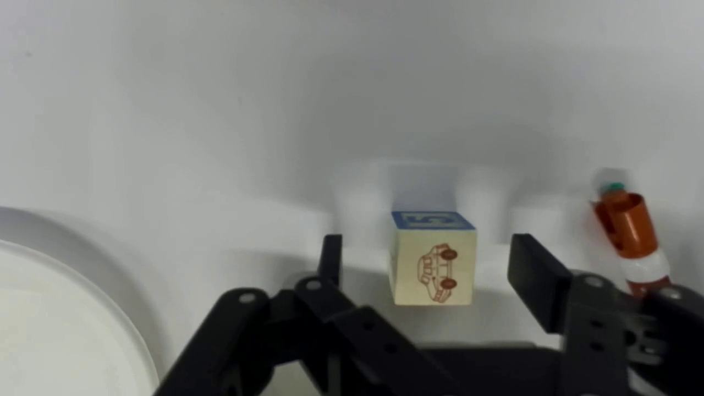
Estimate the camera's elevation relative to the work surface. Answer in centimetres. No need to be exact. About 16 cm
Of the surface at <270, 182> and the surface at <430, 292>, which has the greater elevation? The surface at <430, 292>
